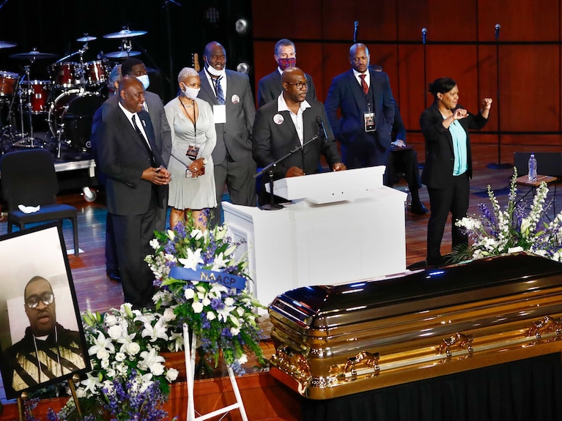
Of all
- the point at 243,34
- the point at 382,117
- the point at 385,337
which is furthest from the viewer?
the point at 243,34

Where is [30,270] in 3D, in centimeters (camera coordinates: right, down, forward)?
(-101, 24, 699)

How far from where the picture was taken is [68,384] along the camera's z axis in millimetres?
7376

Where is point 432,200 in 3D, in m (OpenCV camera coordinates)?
(1.06, -0.07, 12.19)

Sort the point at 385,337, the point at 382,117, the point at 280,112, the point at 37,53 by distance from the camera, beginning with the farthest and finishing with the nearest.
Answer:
the point at 37,53 → the point at 382,117 → the point at 280,112 → the point at 385,337

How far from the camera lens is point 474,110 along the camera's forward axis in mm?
24340

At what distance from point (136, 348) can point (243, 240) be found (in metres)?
1.02

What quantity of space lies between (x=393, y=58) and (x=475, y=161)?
3922 millimetres

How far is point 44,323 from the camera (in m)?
7.05

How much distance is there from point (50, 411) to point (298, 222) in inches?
119

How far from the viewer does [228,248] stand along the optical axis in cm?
728

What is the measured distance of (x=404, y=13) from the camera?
81.1 ft

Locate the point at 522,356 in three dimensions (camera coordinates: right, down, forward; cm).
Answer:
(104, 63, 749)

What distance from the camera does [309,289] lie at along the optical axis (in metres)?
7.39

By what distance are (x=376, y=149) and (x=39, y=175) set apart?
282 centimetres

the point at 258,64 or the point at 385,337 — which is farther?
the point at 258,64

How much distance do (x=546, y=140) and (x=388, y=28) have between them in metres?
2.94

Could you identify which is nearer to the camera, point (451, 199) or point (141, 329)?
point (141, 329)

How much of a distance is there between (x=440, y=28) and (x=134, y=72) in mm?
12876

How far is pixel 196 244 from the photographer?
23.6 ft

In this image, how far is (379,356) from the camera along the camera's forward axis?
7.04 m

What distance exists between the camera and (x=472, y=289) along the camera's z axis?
7346 mm

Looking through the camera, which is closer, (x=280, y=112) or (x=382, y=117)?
(x=280, y=112)
